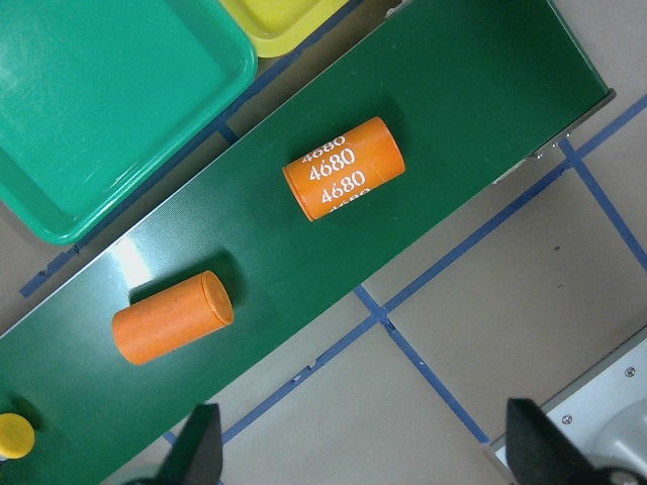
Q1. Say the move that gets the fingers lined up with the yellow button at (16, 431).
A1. 0.267 metres to the left / 0.118 metres down.

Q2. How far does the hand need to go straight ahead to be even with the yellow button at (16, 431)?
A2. 0.214 metres.

